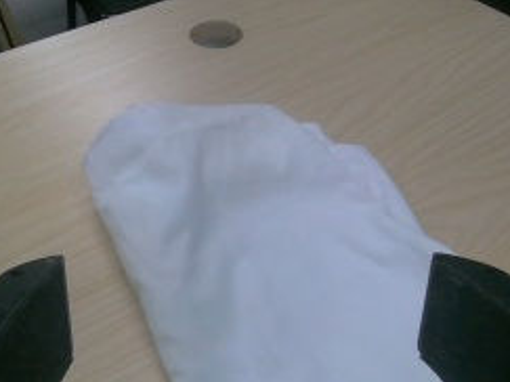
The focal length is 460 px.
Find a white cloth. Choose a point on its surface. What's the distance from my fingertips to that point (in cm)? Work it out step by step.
Where the fingertips would meet: pixel (240, 280), depth ≈ 11.4 cm
White cloth: pixel (273, 244), depth ≈ 25.9 cm
Ahead = object depth − fingertip depth = 25.9 − 11.4 = 14.5 cm
Right of the fingertips ≈ 3.1 cm
Down from the fingertips ≈ -1.1 cm
Straight-line distance = √(ahead² + right² + down²) = √(14.5² + 3.1² + (-1.1)²) = 14.9 cm
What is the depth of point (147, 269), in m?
0.238
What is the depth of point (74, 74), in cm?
39.1
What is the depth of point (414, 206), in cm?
29.6
